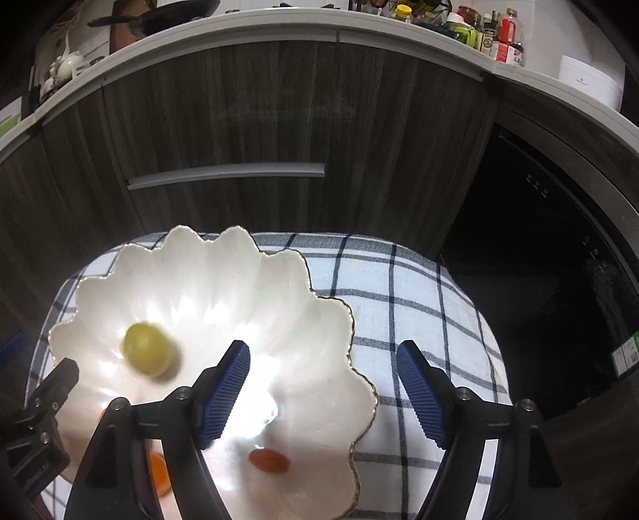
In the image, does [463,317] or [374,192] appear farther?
[374,192]

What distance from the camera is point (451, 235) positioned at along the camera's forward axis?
26.65 inches

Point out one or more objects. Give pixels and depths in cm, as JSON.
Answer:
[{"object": "black-and-white checked cloth", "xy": [419, 304], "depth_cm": 24.7}, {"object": "yellow-green round fruit", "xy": [148, 353], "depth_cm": 15.7}, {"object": "small red tomato", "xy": [268, 460], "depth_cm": 13.6}, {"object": "white scalloped bowl", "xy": [207, 255], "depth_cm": 21.3}]

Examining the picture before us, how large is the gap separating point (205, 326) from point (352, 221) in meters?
0.568

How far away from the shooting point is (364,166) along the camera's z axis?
56.7 centimetres

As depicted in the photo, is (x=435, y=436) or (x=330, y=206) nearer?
(x=435, y=436)

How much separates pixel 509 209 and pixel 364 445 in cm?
54.4

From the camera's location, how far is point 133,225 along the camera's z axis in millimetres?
632

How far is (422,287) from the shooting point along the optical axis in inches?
10.30

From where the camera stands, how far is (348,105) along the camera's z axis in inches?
17.46

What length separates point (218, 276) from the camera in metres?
0.217

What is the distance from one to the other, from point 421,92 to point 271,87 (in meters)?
0.329

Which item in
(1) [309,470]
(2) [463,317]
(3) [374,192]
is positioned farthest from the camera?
(3) [374,192]

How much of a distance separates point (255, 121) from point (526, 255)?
2.158 feet

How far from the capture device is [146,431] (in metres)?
0.053

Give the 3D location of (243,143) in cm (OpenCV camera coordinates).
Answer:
(-18.9, -31.1, 49.9)

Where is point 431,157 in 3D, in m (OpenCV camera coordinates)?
(0.281, -0.306, 0.542)

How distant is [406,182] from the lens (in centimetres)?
60.5
